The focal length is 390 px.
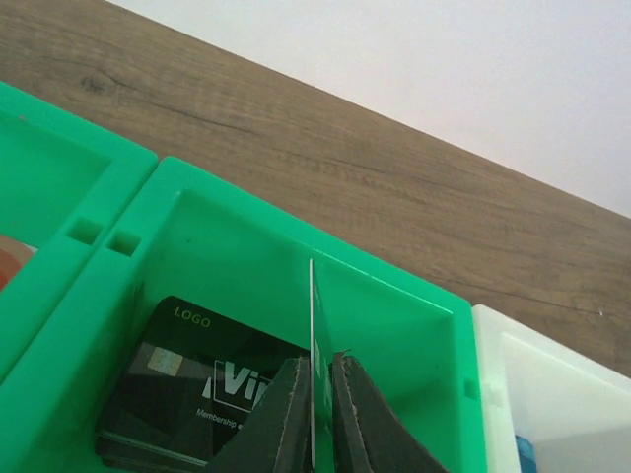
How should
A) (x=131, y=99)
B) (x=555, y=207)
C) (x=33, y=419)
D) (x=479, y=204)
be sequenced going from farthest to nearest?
1. (x=555, y=207)
2. (x=479, y=204)
3. (x=131, y=99)
4. (x=33, y=419)

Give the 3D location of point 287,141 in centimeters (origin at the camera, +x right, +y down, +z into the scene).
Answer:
(-2.3, -7.1, 27.7)

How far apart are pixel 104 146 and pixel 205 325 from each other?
0.265ft

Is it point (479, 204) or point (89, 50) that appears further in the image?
point (479, 204)

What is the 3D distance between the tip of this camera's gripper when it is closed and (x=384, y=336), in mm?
62

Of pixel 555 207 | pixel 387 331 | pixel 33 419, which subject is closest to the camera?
pixel 33 419

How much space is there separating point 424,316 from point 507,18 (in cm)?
27.4

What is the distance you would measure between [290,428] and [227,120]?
0.233 meters

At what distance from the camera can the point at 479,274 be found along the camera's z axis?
29.2cm

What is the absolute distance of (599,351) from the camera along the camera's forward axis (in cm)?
30.8

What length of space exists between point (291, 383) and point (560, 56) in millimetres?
371

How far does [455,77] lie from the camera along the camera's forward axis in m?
0.335

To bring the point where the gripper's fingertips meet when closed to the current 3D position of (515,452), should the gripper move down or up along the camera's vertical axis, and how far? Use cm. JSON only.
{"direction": "down", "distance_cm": 2.9}

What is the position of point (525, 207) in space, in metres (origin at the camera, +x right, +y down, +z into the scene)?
(0.209, -0.033, 0.389)

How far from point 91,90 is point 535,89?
35.5 centimetres

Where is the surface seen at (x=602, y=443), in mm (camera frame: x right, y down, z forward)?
(136, 98, 183)

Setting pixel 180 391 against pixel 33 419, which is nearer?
pixel 33 419

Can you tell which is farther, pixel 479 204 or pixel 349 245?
pixel 479 204

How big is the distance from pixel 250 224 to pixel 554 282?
31.5 centimetres

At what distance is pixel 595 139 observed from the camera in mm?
398

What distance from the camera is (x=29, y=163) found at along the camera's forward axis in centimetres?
11.6

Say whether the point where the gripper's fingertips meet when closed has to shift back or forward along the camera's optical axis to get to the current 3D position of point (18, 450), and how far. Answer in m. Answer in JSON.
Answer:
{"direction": "back", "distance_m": 0.028}

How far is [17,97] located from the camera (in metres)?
0.107

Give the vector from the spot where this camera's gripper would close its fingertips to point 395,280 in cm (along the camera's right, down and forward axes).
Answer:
(2.6, -2.1, 3.9)

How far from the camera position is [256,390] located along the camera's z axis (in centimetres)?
15.4

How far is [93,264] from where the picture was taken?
0.089 m

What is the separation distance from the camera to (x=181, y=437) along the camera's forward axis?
0.134m
